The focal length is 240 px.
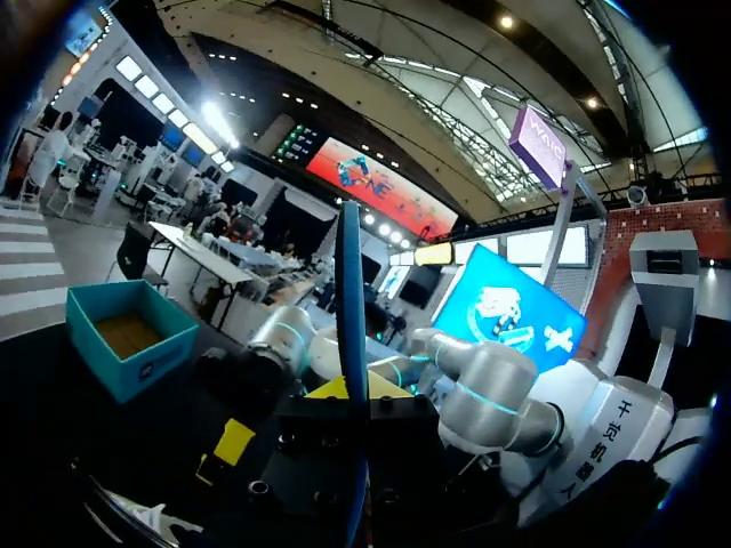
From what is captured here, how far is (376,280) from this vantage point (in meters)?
6.330

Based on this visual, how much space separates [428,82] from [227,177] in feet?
19.000

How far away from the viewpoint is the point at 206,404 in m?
0.515

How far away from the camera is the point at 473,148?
482.8cm

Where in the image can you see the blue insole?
(350, 285)

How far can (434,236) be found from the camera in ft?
20.632

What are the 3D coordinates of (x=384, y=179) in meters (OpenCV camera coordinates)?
(0.565, -2.689, 6.107)

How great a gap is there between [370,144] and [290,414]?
6.871 meters

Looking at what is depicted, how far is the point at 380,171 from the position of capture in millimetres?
6076

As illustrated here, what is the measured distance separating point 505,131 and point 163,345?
6279mm

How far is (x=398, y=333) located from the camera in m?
5.136

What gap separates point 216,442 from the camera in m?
0.417

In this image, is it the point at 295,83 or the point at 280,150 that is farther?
the point at 280,150

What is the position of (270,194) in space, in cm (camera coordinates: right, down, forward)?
(-251.9, -230.1, 591.6)

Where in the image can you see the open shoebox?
(120,344)

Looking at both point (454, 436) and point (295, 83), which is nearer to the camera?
point (454, 436)

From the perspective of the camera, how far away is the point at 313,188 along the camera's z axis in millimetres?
6084

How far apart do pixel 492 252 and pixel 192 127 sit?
6.840 metres

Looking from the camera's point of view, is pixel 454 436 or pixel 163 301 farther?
pixel 163 301
